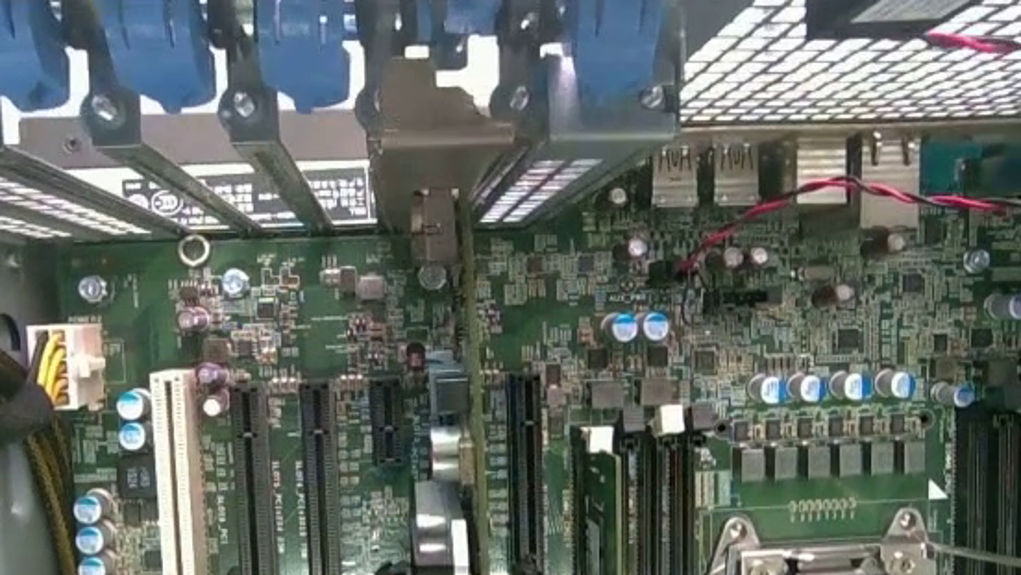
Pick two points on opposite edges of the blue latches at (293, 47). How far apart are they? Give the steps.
Physical span ~ 1.1 cm
Edge pixels: (257, 51), (342, 43)
Span in pixels = sqrt((342 - 257)**2 + (51 - 43)**2) = 85 px
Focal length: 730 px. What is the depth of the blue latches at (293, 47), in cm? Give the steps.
Distance from the camera = focal length * physical span / span in pixels = 730 * 1.1 / 85 = 9.4 cm
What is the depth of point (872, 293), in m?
0.23
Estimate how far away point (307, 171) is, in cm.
13.4
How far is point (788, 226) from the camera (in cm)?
22.0
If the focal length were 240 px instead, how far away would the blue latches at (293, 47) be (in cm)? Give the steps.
Distance from the camera = focal length * physical span / span in pixels = 240 * 1.1 / 85 = 3.1 cm
